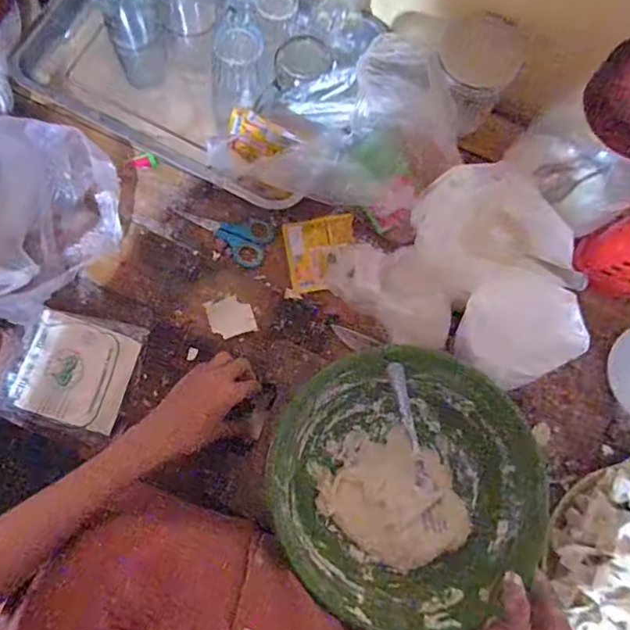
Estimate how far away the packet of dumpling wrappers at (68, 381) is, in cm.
55.2
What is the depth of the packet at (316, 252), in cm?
61.2
